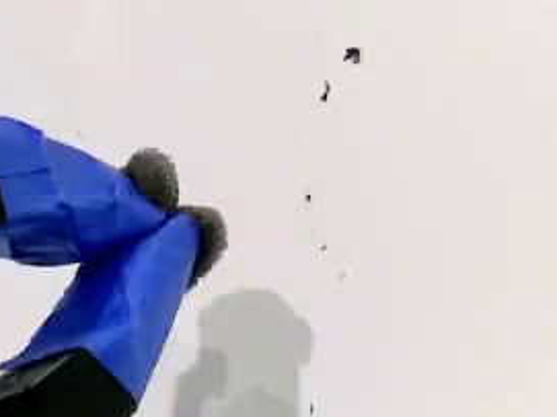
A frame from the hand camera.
1. What is the depth value of point (471,352)?
A) 140 mm
B) 52 mm
C) 32 mm
D) 86 mm
A
2. which one is more distant point (101,331) or point (508,274)
A) point (508,274)
B) point (101,331)
A
3. Camera distance of point (282,389)?
A) 304 mm
B) 153 mm
C) 77 mm
B
4. Checking: how far is point (245,274) from my camera right now?
A) 163 mm
B) 109 mm
C) 74 mm
A
5. Estimate how far from the lens point (469,362) is.
A) 140 mm
B) 93 mm
A
6. please estimate depth for point (444,403)
A) 140 mm
B) 306 mm
A
